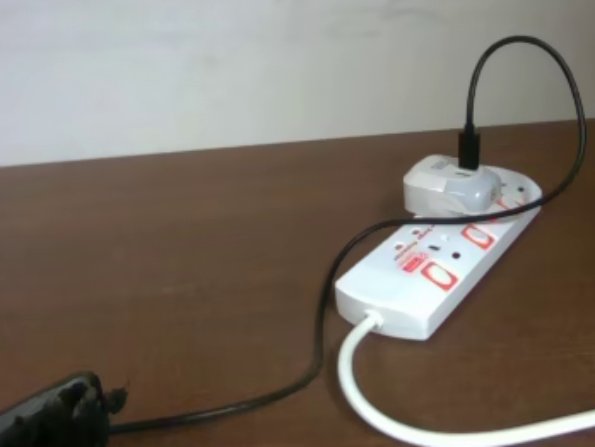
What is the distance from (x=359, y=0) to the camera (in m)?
0.546

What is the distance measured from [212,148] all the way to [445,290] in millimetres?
367

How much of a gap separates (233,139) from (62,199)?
0.178 meters

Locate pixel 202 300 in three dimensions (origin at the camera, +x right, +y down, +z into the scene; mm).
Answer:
(-64, 53, 402)

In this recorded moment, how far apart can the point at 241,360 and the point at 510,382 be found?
0.159 metres

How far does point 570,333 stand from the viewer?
326 mm

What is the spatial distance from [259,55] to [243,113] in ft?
0.214

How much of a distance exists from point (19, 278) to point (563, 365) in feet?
1.292

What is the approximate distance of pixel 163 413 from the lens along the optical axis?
0.322m

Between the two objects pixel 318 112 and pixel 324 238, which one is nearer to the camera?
pixel 324 238

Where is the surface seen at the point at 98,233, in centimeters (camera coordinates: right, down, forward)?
(-16.6, 0.8, 50.0)

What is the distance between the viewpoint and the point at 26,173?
62.4 centimetres

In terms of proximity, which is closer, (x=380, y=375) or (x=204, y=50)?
(x=380, y=375)

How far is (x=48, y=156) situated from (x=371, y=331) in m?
0.445

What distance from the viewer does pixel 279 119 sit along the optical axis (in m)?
0.609

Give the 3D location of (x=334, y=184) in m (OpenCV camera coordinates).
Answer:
(0.036, -0.037, 0.527)

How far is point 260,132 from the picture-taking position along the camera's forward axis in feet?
2.023

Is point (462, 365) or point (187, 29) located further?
point (187, 29)

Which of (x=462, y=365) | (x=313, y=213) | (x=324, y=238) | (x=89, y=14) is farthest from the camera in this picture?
(x=89, y=14)

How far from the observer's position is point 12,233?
20.38 inches

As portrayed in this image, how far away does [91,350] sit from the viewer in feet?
1.230

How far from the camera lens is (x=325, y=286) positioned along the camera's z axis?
39.5cm

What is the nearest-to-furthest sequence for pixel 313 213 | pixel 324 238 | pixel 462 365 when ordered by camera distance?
1. pixel 462 365
2. pixel 324 238
3. pixel 313 213
